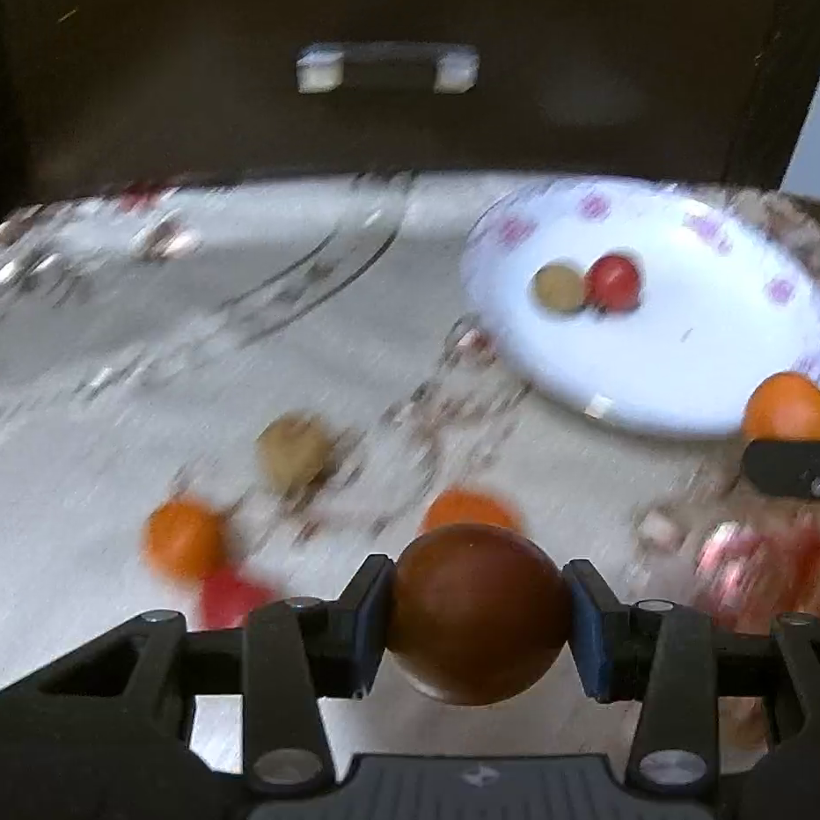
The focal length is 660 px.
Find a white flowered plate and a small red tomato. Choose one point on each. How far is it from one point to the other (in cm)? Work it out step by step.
White flowered plate: at (729, 311), depth: about 32.0 cm
Small red tomato: at (612, 279), depth: about 29.7 cm
Difference in the image plane: about 6.8 cm
Depth difference = 32.0 - 29.7 = 2.3 cm
Straight-line distance = sqrt(difference in the image plane^2 + depth difference^2) = sqrt(6.8^2 + 2.3^2) = 7.2 cm
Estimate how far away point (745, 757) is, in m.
0.18
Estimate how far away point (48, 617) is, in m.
0.19
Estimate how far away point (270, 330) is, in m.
0.29
